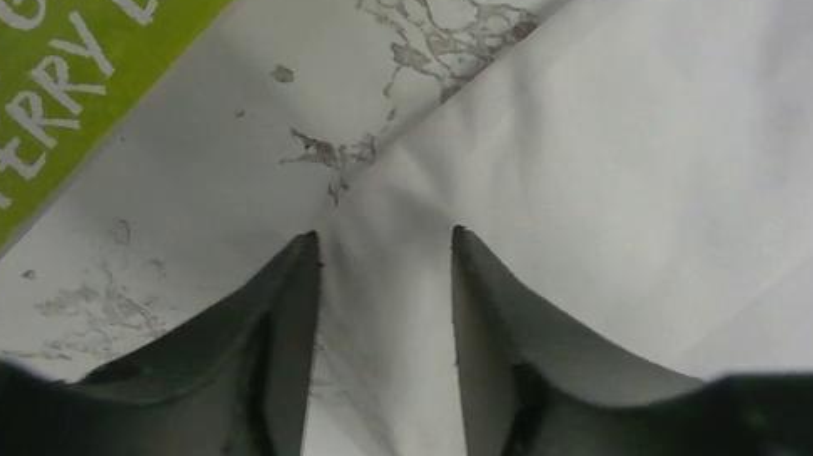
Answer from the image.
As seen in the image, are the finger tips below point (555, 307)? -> No.
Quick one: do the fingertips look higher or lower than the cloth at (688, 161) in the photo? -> In the photo, the fingertips appear lower than the cloth at (688, 161).
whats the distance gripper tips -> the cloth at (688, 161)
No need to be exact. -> The gap between the jaw tips and the cloth at (688, 161) is about 8 centimetres.
